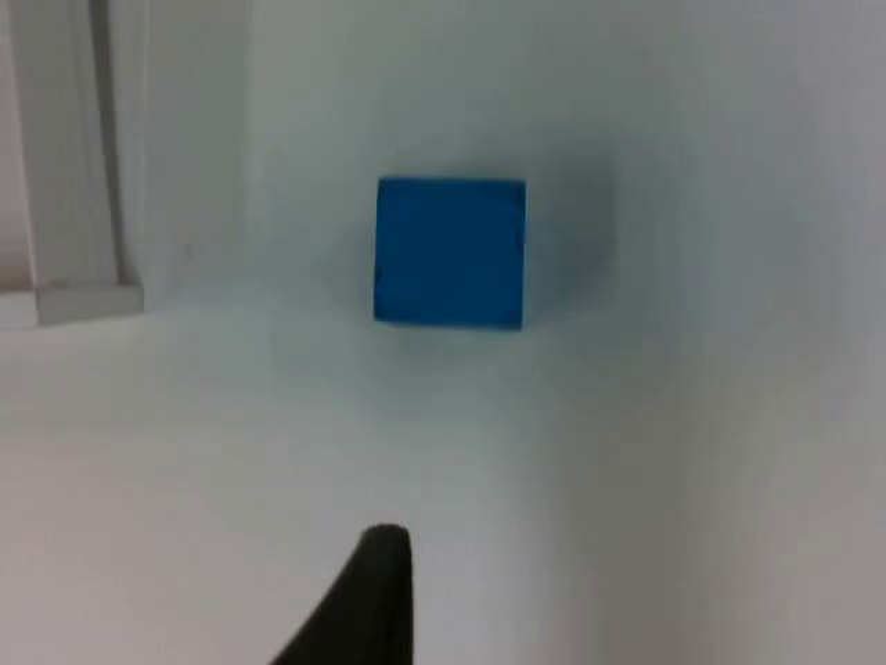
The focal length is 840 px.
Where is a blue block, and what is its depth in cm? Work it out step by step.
Pixel: (450, 252)
Endpoints: (376, 250), (524, 255)
Apparent span = sqrt((524 - 376)**2 + (255 - 250)**2) = 148 px
Physical span ~ 4.9 cm
Distance = focal length * physical span / apparent span = 840 * 4.9 / 148 = 27.8 cm
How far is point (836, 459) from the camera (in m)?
0.312
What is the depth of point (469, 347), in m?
0.328
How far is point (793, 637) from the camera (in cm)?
31.1
